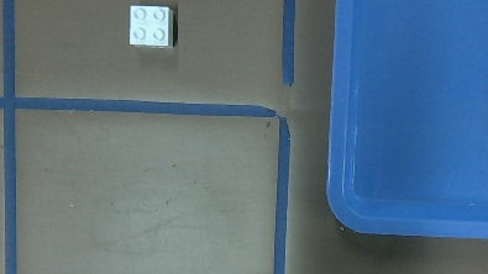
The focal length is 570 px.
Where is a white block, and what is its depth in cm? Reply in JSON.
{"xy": [150, 20], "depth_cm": 47.6}
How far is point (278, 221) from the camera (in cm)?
51.3
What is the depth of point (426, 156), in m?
0.508
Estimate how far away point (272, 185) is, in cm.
50.9
